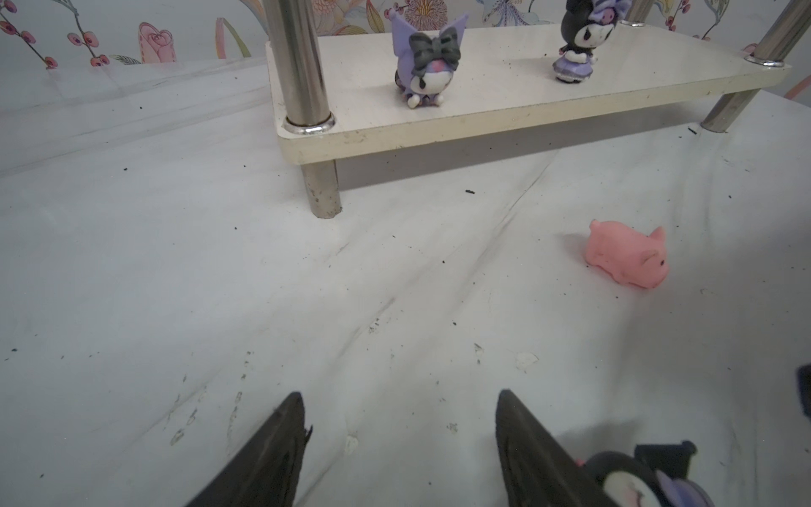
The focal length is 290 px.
[request] To tow the pink pig farther from the purple figurine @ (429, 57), which way should the robot drag it, right or left?
[reply] right
[request] After a left-right mirror of this image, would the pink pig sit in the right or left half?
[reply] left
[request] Ranking the objects by how close they appear to the image's bottom edge, closest first, does the purple figurine rank above the pink pig?
[reply] no
